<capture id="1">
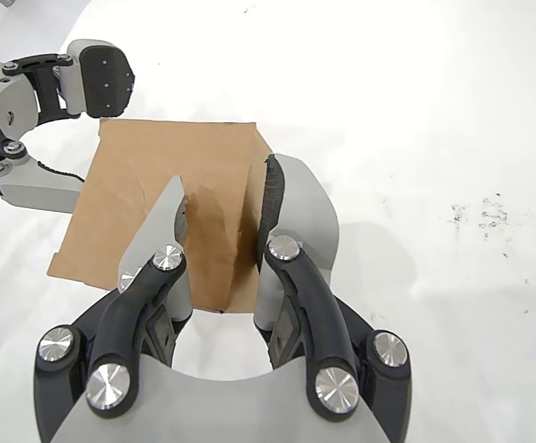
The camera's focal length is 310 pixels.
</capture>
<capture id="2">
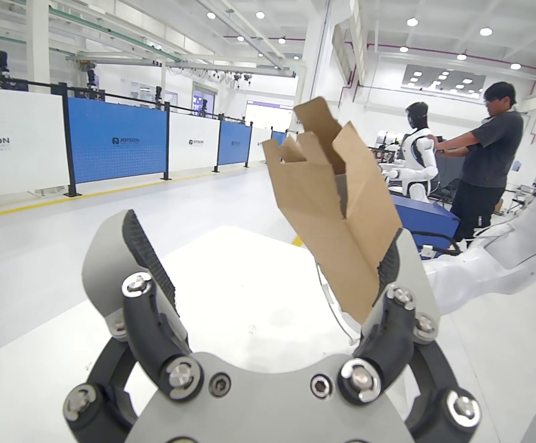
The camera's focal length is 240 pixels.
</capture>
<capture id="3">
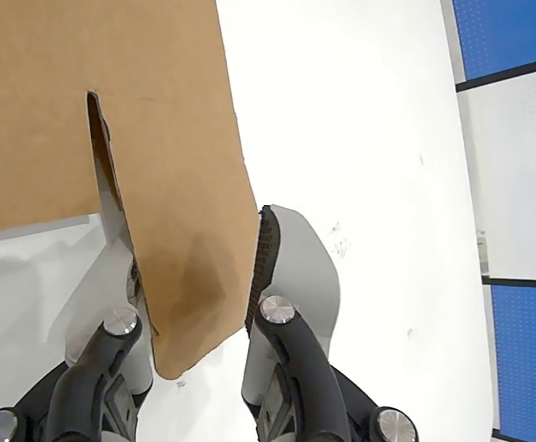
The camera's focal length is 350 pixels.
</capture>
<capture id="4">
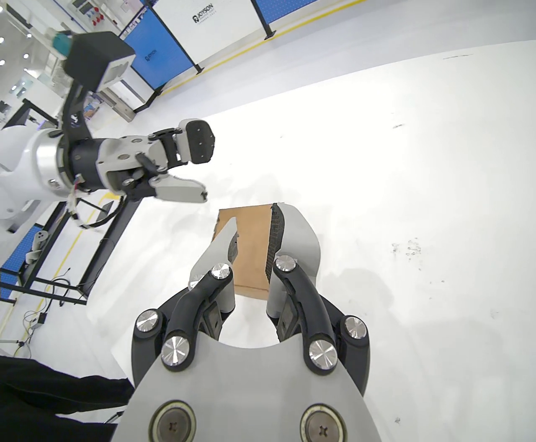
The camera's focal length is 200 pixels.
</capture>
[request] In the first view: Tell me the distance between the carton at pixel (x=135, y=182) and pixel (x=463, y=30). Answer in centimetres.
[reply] Approximately 22.3 cm
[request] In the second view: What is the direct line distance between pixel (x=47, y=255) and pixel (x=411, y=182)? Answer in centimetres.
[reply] Approximately 304.2 cm
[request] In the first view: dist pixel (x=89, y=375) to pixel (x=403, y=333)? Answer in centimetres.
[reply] Approximately 14.5 cm
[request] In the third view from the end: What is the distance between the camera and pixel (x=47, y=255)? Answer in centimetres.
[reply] Approximately 158.6 cm
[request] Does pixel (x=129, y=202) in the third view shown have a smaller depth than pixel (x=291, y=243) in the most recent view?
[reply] No
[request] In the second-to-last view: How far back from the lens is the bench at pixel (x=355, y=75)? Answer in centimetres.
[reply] Approximately 27.3 cm
